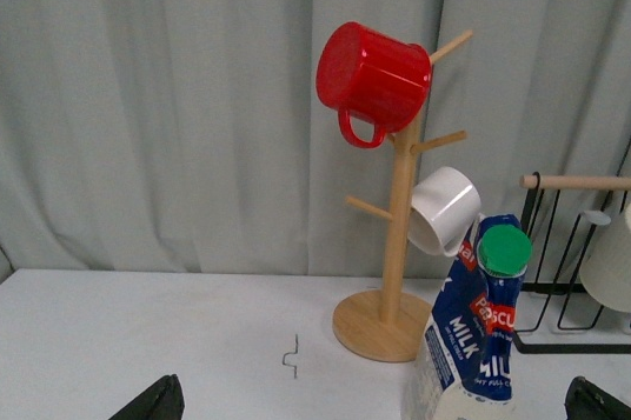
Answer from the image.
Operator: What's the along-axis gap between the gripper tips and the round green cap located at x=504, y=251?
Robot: Roughly 175 millimeters ahead of the tips.
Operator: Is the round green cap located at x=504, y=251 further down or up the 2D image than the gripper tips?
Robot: The round green cap located at x=504, y=251 is further up in the 2D image.
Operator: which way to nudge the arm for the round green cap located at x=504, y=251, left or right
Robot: Going by the photo, right.
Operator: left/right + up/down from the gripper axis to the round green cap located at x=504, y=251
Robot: Move the gripper 101 millimeters to the right and 56 millimeters down.
